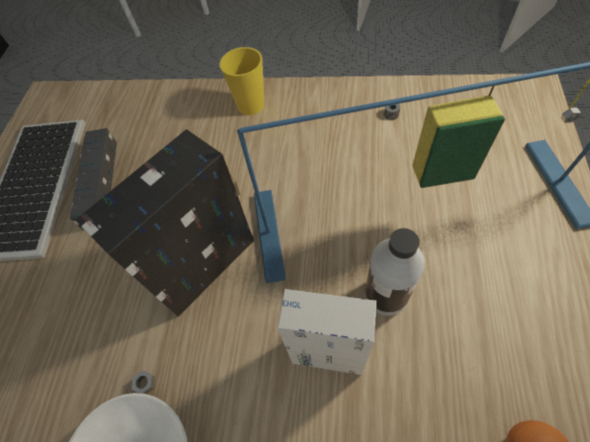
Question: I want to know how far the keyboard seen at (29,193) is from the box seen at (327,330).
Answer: ~61.4 centimeters

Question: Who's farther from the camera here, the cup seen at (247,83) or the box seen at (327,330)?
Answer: The cup

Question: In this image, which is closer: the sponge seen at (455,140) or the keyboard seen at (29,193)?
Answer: The sponge

